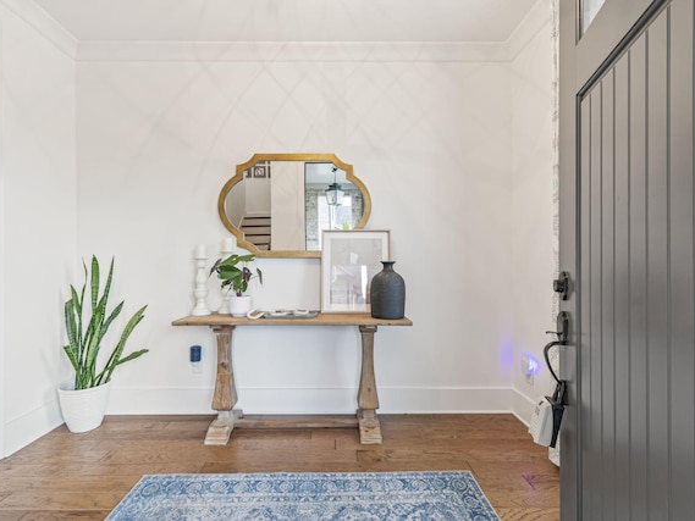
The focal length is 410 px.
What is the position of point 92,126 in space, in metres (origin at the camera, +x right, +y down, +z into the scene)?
(-1.75, -0.92, 2.77)

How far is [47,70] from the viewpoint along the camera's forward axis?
2.51 metres

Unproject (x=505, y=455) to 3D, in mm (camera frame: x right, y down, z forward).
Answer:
(845, 1050, 2250)

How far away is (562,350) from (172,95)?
2792 mm

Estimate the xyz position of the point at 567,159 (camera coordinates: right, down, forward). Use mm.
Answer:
(578, -267, 1108)

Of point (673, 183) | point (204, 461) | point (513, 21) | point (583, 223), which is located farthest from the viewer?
point (513, 21)

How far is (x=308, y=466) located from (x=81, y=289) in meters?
1.95

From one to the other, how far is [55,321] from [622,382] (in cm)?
296

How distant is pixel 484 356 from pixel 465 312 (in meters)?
0.33

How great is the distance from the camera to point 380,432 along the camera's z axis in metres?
2.45

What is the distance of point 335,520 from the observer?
5.55 feet

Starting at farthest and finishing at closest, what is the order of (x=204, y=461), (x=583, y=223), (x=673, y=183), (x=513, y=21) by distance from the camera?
(x=513, y=21) > (x=204, y=461) > (x=583, y=223) > (x=673, y=183)

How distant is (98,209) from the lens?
2.78 meters

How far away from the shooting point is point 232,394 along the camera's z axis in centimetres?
254

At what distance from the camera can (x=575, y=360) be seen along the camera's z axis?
3.43 feet

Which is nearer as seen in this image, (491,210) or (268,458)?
(268,458)

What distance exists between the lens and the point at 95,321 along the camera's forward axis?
254cm

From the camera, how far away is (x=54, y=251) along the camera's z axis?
2.56m

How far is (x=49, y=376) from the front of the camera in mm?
2509

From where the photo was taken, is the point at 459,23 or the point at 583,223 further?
the point at 459,23

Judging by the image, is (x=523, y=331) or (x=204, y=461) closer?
(x=204, y=461)

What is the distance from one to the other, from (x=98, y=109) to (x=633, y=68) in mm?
3065

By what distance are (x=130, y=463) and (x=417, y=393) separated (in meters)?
1.78
